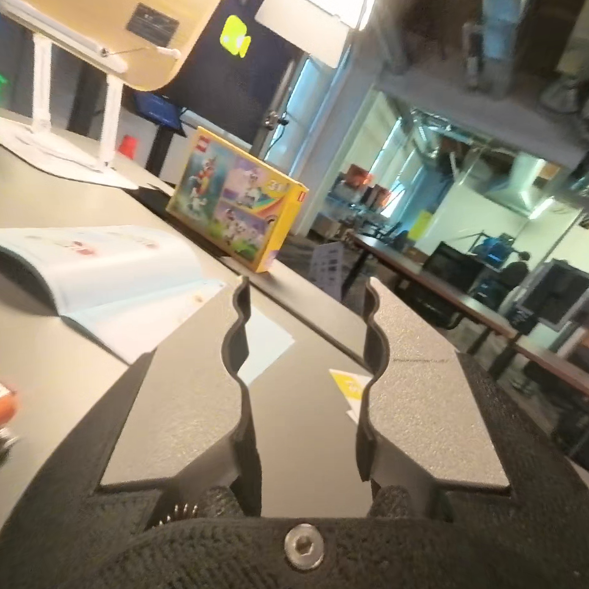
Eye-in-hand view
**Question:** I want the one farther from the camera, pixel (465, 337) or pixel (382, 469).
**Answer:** pixel (465, 337)

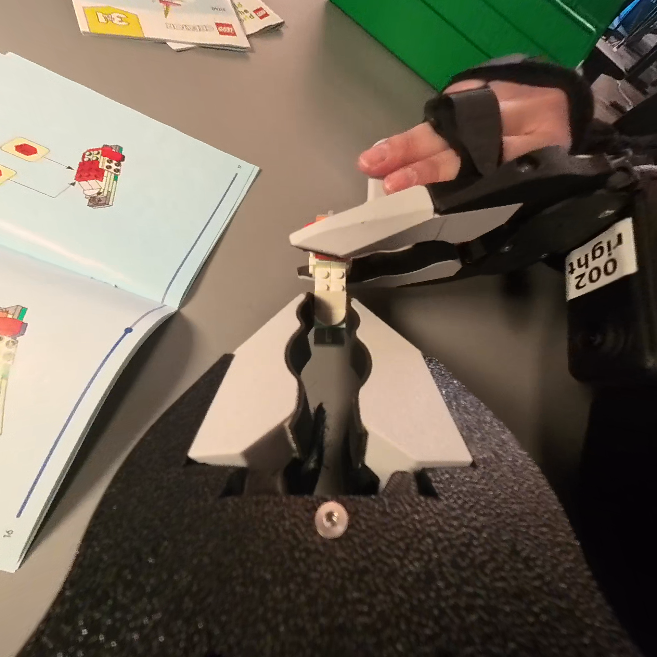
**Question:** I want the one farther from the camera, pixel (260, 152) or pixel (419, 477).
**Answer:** pixel (260, 152)

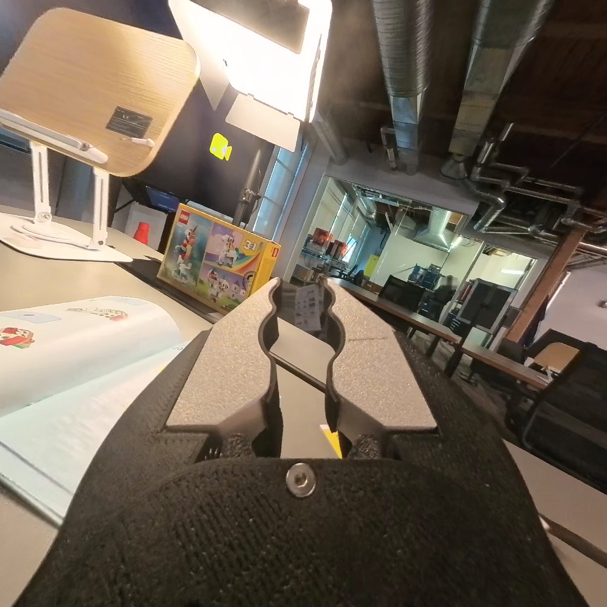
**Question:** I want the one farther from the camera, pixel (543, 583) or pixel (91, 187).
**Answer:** pixel (91, 187)

